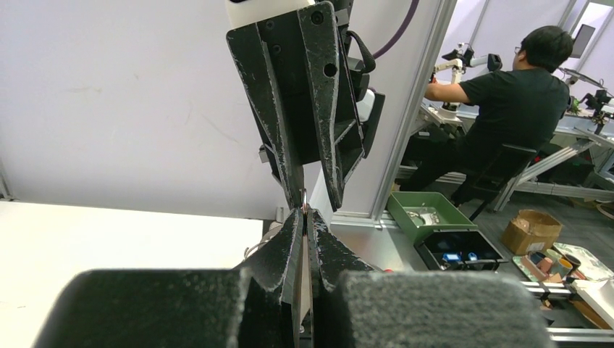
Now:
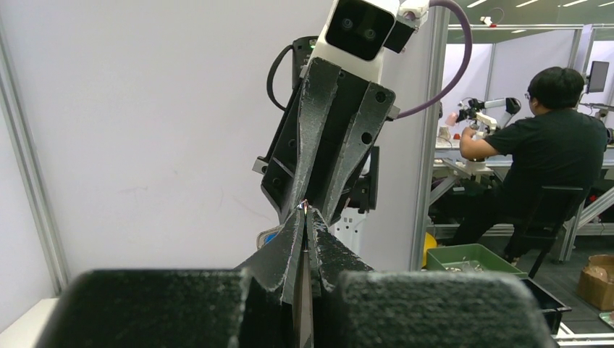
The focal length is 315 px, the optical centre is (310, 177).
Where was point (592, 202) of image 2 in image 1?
[536, 163]
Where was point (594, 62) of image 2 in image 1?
[582, 25]
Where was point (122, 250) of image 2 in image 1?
[70, 157]
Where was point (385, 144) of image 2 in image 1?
[374, 82]
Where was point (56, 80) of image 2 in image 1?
out of view
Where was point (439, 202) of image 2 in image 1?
hidden
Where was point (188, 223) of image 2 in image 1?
[149, 137]
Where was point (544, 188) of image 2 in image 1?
[504, 146]
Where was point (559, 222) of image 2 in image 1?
[506, 178]
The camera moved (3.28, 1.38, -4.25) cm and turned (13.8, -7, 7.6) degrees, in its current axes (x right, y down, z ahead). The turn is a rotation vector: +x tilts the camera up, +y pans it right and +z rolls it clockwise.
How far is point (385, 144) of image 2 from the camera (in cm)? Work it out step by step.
Same point in image 1: (374, 82)
Lens distortion: small
Without the rotation = (374, 82) rotated by (-13.8, 7, -7.6) degrees = (403, 149)
Disparity in x = 403 − 385 = 18 px
Pixels from centre = 403 − 310 = 93 px
Depth = (focal length × move right − pixels from centre × move ahead) ÷ disparity = (315 × 3.28 − 93 × (-4.25)) ÷ 18 = (1033.2 − (-395.25)) ÷ 18 = 1428.45 ÷ 18 = 79.4 cm
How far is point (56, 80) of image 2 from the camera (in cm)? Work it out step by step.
Same point in image 1: out of view, so can't triangulate
Depth by eye ≈ 72.5 cm
